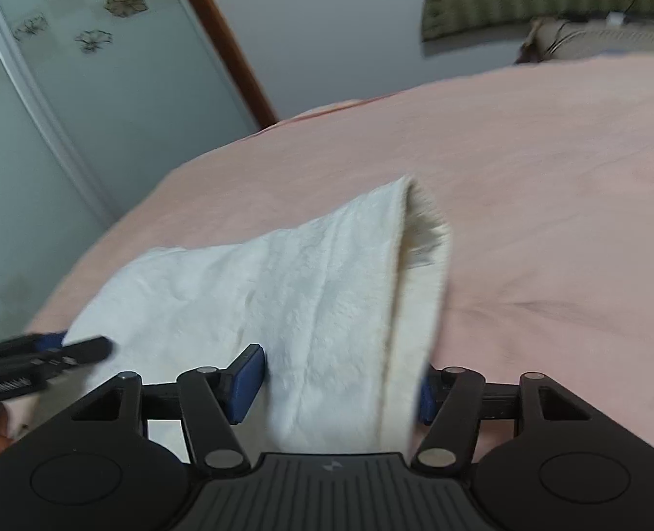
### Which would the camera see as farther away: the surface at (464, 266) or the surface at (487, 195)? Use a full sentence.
Of the surface at (464, 266) and the surface at (487, 195), the camera is farther from the surface at (487, 195).

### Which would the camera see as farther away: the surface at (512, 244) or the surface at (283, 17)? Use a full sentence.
Of the surface at (512, 244) and the surface at (283, 17), the camera is farther from the surface at (283, 17).

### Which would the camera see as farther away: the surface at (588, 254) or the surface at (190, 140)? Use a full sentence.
Of the surface at (588, 254) and the surface at (190, 140), the camera is farther from the surface at (190, 140).

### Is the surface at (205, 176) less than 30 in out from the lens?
yes

